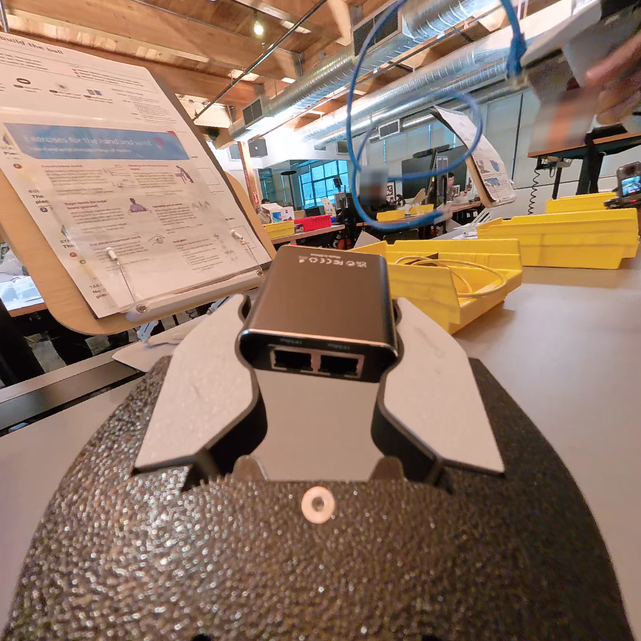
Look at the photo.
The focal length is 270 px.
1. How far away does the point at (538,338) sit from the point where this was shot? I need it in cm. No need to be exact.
Around 35 centimetres.
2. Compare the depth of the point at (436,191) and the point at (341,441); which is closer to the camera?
The point at (341,441).
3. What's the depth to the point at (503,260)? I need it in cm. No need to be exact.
Around 46 centimetres.
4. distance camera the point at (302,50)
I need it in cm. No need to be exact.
Around 454 centimetres.
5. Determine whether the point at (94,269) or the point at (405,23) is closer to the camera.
The point at (94,269).
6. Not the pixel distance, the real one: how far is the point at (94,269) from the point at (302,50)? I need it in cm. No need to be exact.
Around 616 centimetres.
